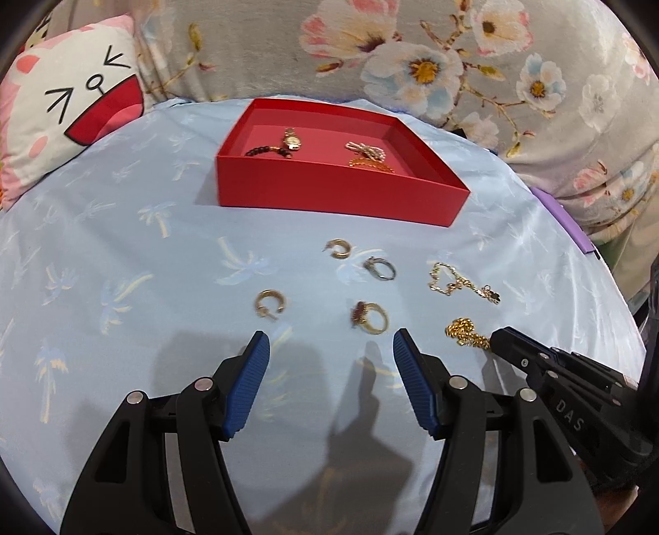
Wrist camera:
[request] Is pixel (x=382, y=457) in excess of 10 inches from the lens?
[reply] nope
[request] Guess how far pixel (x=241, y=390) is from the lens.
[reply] 3.0 inches
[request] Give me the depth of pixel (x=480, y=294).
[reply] 7.7 inches
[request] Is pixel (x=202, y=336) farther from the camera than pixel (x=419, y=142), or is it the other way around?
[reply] pixel (x=419, y=142)
